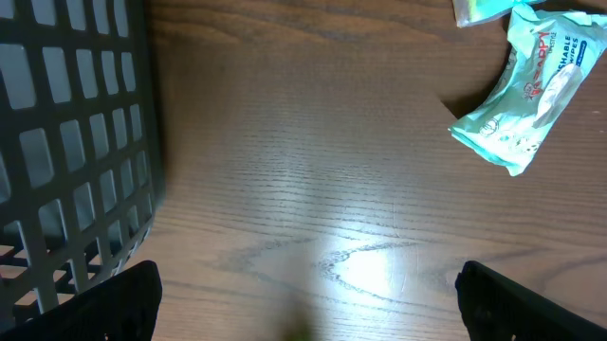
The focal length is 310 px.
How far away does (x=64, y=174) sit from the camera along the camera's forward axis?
156mm

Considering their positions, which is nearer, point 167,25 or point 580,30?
point 580,30

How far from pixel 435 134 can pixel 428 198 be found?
2.32 inches

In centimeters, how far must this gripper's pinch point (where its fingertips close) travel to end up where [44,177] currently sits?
13.7

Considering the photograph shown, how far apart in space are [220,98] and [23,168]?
0.159 meters

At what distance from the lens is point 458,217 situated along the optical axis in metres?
0.284

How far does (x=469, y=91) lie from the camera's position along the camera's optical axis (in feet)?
0.815

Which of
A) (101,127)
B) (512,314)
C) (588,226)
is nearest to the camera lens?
(512,314)

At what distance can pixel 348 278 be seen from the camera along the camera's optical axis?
1.039 ft

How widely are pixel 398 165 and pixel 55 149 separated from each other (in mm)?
240

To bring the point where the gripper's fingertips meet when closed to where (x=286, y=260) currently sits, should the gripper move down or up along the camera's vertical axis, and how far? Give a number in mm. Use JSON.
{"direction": "down", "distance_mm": 59}

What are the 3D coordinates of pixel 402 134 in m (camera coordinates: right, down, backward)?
(0.083, -0.032, -0.265)

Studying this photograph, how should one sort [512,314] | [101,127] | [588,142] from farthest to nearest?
[588,142]
[101,127]
[512,314]

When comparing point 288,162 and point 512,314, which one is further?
point 288,162

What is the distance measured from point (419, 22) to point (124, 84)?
222mm

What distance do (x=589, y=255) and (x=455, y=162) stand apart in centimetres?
15.9

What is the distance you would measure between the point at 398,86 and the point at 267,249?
0.653 ft

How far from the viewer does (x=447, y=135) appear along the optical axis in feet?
0.858

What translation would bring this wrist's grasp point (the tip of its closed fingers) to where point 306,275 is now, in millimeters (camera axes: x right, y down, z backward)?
(2, 75, -225)

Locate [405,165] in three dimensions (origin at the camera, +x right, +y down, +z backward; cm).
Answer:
(8.8, -0.5, -27.3)

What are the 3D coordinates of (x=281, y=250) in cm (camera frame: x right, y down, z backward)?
(-2.5, 8.1, -31.4)

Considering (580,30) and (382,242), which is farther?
(382,242)

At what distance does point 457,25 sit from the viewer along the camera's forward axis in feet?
0.762

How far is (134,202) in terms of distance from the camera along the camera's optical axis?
0.758 feet

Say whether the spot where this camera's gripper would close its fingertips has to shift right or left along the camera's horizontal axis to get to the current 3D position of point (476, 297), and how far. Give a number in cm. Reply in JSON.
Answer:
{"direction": "right", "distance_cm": 4.7}

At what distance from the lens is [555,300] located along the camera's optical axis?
11.89 inches

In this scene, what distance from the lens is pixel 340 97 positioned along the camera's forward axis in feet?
0.852
